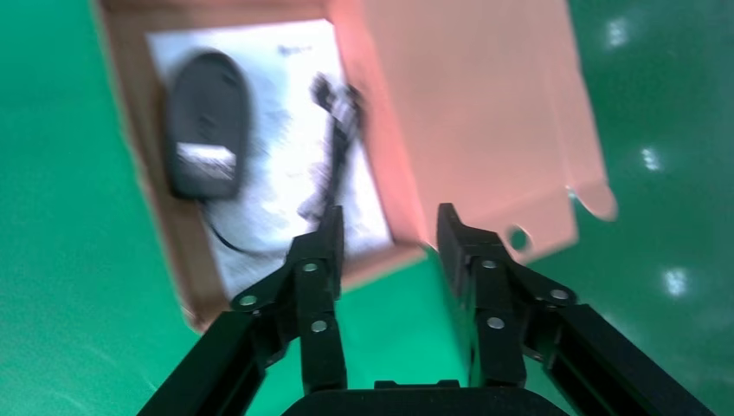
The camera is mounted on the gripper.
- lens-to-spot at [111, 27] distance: 26.2 centimetres
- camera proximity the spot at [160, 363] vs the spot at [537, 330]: The spot at [537, 330]
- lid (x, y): [484, 113]
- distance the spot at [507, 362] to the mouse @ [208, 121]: 26.2 centimetres
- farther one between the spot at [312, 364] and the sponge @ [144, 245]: Can't see any sponge
